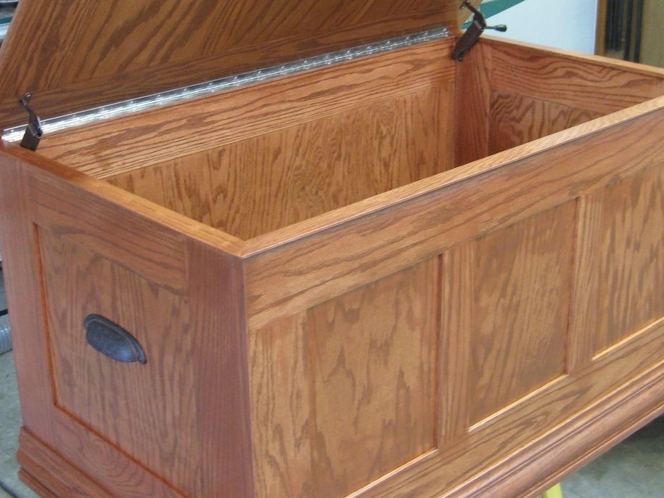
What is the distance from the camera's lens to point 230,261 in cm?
119

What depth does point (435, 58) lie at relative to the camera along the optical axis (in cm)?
227

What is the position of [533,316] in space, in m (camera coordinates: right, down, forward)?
(0.30, 0.10, 1.64)

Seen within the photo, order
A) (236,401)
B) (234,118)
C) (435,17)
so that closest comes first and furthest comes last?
(236,401) → (234,118) → (435,17)

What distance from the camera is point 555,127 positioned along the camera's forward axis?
7.03ft

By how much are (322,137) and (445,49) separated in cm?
37

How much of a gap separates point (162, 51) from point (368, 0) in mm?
477

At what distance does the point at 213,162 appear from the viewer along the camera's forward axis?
1.90 m

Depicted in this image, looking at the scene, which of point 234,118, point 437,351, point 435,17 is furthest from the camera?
point 435,17

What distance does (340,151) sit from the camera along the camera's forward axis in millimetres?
2170

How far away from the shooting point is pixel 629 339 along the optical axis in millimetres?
1861

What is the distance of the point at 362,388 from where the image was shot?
55.4 inches

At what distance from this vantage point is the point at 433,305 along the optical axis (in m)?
1.47

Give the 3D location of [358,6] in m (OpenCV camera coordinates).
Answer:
(0.05, -0.45, 2.02)

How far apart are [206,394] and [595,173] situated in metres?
0.70

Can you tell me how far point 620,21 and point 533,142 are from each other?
3974 millimetres

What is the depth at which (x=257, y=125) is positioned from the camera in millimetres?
1961

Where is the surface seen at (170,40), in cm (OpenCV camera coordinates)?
(-25, -33, 170)

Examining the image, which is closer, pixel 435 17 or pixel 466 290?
pixel 466 290

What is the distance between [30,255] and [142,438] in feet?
1.01

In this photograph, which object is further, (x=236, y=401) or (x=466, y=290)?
(x=466, y=290)

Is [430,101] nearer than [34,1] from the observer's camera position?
No

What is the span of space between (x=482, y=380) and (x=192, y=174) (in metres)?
0.62
